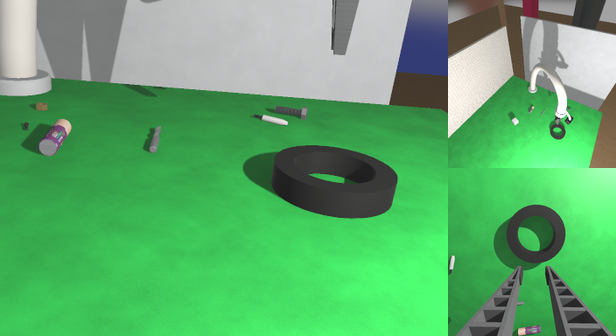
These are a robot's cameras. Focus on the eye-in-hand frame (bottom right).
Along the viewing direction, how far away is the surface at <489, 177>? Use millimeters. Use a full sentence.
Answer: The estimated depth of the surface at <489, 177> from the camera is 192mm.
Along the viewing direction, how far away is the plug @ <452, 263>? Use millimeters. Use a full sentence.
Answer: The estimated depth of the plug @ <452, 263> from the camera is 243mm.
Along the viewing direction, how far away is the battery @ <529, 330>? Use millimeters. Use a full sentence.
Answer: The estimated depth of the battery @ <529, 330> from the camera is 305mm.
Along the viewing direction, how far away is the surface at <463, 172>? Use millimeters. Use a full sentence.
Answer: The estimated depth of the surface at <463, 172> from the camera is 190mm.
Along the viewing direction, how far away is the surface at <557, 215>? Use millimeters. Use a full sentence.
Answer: The estimated depth of the surface at <557, 215> from the camera is 191mm.
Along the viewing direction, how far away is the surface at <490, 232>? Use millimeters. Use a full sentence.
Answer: The estimated depth of the surface at <490, 232> from the camera is 226mm.
